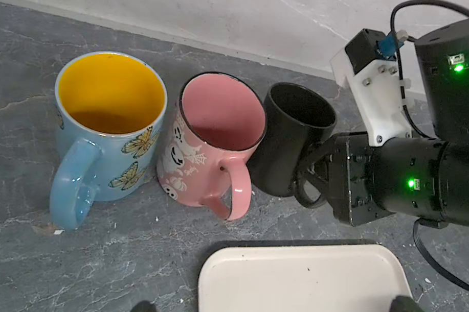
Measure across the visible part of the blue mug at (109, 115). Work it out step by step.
Real span ≈ 13.0 cm
Edges: (106, 201), (112, 52)
Span in pixels = sqrt((112 - 106)^2 + (201 - 52)^2) = 149 px
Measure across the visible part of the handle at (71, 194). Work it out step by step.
Real span ≈ 7.0 cm
Edges: (61, 228), (88, 141)
Span in pixels = sqrt((88 - 61)^2 + (228 - 141)^2) = 91 px
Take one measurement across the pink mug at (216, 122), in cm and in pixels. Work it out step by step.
Real span ≈ 13.2 cm
Edges: (198, 206), (227, 74)
Span in pixels = sqrt((227 - 198)^2 + (206 - 74)^2) = 135 px
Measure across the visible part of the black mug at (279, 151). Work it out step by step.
Real span ≈ 12.3 cm
Edges: (260, 190), (311, 90)
Span in pixels = sqrt((311 - 260)^2 + (190 - 90)^2) = 112 px
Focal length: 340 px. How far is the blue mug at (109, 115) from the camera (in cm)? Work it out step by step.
Distance from the camera = focal length * real span / span in pixels = 340 * 13.0 / 149 = 29.7 cm
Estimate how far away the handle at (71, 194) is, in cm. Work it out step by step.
Distance from the camera = focal length * real span / span in pixels = 340 * 7.0 / 91 = 26.2 cm
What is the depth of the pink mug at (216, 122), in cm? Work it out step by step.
Distance from the camera = focal length * real span / span in pixels = 340 * 13.2 / 135 = 33.2 cm
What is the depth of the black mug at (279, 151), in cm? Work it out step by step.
Distance from the camera = focal length * real span / span in pixels = 340 * 12.3 / 112 = 37.3 cm
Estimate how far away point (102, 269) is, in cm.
31.2
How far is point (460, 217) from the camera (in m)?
0.223
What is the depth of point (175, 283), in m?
0.331
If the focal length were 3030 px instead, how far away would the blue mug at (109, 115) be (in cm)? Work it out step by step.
Distance from the camera = focal length * real span / span in pixels = 3030 * 13.0 / 149 = 264.4 cm
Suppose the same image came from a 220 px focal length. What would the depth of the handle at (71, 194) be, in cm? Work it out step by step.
Distance from the camera = focal length * real span / span in pixels = 220 * 7.0 / 91 = 16.9 cm
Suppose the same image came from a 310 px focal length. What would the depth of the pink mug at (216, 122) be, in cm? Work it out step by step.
Distance from the camera = focal length * real span / span in pixels = 310 * 13.2 / 135 = 30.3 cm
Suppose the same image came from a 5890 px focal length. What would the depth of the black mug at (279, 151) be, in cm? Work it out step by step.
Distance from the camera = focal length * real span / span in pixels = 5890 * 12.3 / 112 = 646.8 cm
